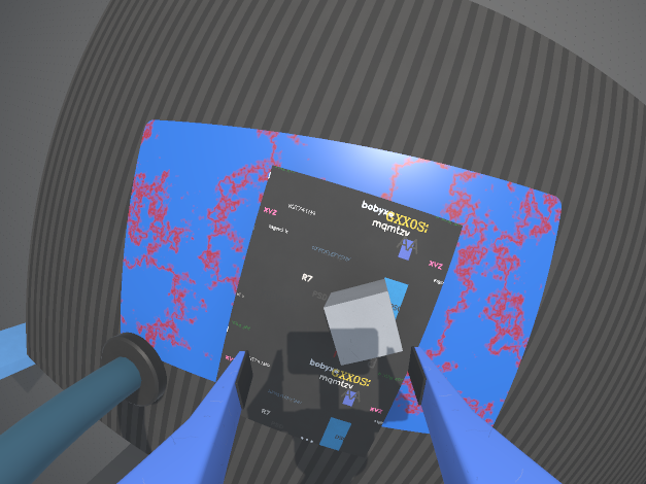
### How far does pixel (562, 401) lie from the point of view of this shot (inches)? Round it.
10

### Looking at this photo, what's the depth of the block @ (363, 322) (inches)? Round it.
8

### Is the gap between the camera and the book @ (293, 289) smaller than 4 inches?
no

